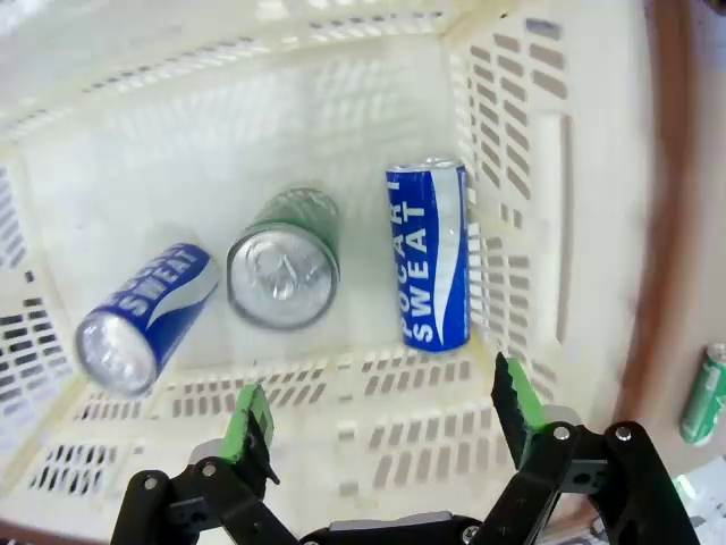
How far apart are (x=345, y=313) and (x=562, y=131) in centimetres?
22.6

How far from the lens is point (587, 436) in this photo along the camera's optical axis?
96 millimetres

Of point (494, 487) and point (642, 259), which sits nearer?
point (642, 259)

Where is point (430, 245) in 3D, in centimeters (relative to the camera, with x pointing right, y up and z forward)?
(4.1, 2.0, 25.1)

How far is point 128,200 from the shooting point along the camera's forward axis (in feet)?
0.92

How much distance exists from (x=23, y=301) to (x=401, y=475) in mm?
324

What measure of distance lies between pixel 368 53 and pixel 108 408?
34.4 cm

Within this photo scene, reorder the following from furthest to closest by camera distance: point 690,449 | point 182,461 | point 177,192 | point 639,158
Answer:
point 690,449 > point 177,192 > point 182,461 > point 639,158

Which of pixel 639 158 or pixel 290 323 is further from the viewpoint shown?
pixel 290 323

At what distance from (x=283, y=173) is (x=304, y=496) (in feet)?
0.69

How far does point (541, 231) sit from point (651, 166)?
7.8 cm

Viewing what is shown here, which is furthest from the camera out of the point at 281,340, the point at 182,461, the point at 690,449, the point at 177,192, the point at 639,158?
the point at 690,449

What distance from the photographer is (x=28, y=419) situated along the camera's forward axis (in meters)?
0.24

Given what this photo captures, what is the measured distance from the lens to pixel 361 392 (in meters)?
0.28

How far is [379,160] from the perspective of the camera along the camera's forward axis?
0.929 feet

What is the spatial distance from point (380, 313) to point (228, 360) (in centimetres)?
13.6

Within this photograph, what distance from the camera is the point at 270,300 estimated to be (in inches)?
6.91

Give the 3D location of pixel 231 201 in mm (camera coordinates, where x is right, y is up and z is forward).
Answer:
(-97, 57, 288)

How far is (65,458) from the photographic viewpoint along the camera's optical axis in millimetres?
226

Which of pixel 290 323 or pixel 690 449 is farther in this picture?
pixel 690 449

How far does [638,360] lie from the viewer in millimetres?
117

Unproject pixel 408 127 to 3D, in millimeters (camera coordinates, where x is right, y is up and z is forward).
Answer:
(31, 106, 275)

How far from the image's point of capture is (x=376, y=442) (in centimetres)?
23.1
